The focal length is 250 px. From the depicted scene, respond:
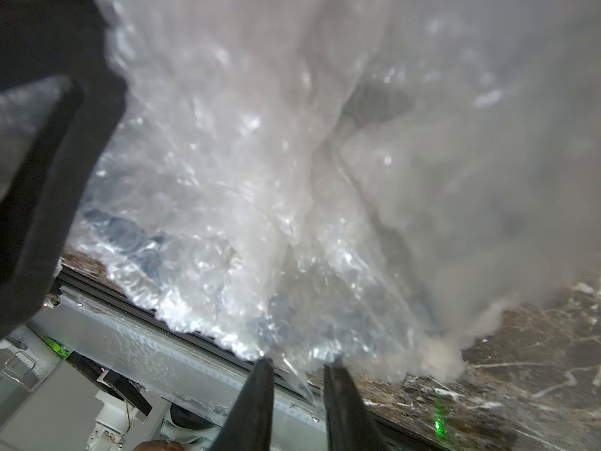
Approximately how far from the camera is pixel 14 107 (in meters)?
0.050

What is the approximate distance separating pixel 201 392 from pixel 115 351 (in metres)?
0.195

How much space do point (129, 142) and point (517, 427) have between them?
0.298m

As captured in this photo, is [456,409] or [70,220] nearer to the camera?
[70,220]

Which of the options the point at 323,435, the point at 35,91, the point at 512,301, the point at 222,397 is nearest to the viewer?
the point at 35,91

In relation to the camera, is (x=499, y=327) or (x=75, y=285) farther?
(x=75, y=285)

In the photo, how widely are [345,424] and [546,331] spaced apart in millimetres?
131

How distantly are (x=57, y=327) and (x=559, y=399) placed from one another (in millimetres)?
771

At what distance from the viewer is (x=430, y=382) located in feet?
0.638

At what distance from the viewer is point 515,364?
152mm

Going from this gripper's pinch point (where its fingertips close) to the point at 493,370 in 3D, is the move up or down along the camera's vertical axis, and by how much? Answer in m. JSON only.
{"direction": "down", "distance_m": 0.036}

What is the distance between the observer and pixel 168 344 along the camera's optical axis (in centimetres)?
33.6

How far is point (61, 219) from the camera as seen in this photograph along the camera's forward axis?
0.062m

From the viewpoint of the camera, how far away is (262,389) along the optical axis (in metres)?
0.074

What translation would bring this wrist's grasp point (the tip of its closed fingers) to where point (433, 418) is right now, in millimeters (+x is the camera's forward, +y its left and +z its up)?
(138, -122, -115)

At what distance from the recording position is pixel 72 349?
0.651 metres

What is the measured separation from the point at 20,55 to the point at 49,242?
0.041 metres

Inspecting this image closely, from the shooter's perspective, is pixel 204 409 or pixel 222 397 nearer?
pixel 222 397

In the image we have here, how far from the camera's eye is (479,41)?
0.225 ft

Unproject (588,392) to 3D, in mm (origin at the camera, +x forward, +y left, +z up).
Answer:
(147, -166, -90)

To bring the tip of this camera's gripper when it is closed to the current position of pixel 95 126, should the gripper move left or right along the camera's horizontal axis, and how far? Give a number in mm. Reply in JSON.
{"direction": "left", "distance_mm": 45}

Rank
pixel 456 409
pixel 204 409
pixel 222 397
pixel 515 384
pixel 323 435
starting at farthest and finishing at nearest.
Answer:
1. pixel 204 409
2. pixel 222 397
3. pixel 323 435
4. pixel 456 409
5. pixel 515 384

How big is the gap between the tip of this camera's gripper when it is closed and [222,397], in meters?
0.438

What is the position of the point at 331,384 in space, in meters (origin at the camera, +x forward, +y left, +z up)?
(0.076, -0.009, -0.045)

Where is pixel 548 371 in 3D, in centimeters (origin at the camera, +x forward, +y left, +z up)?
(14.7, -14.3, -7.9)

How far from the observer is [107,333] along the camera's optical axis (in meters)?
0.418
